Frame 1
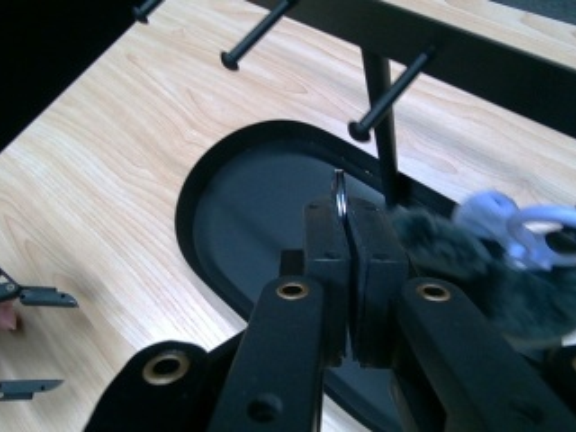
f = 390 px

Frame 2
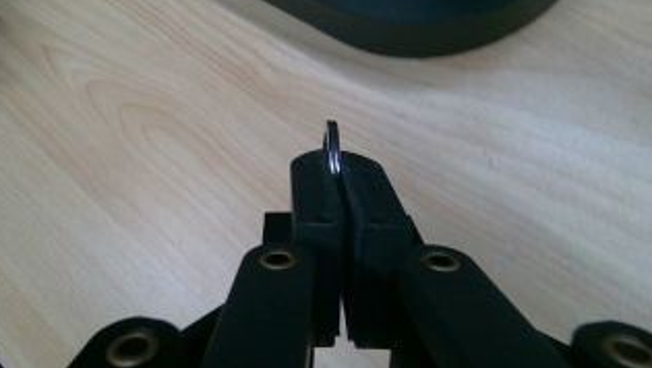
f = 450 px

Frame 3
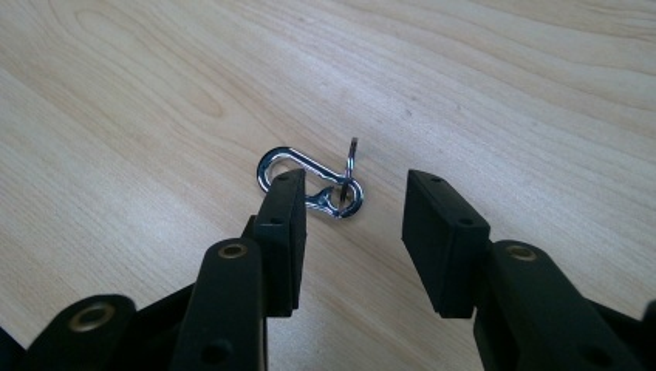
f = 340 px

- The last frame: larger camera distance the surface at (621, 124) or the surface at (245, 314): The surface at (621, 124).
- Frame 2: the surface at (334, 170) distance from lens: 99 millimeters.
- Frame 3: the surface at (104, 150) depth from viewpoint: 161 millimeters.
